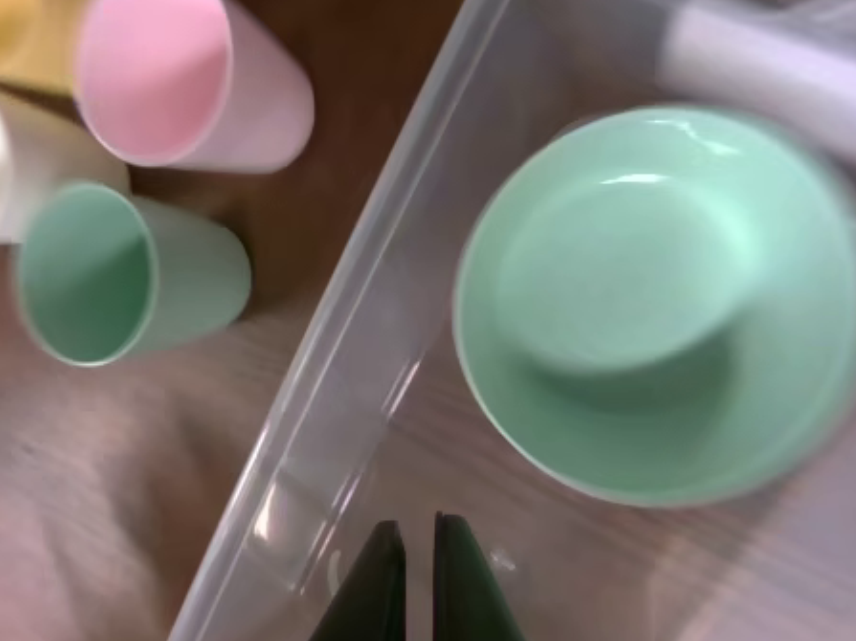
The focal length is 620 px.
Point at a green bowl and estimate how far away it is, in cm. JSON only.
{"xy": [671, 297], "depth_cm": 22.8}
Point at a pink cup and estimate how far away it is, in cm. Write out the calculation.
Pixel: (194, 88)
Opposite edges: (77, 77), (305, 77)
Size in the image = 305 − 77 = 228 px
Actual size ≈ 9.3 cm
Distance = focal length × actual size / size in the image = 620 × 9.3 / 228 = 25.3 cm
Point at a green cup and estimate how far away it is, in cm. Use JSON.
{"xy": [131, 268], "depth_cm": 31.9}
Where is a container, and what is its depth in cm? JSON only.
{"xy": [841, 573], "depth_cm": 23.9}
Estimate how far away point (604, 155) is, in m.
0.196
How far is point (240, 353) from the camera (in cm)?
33.0
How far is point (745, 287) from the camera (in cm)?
21.2
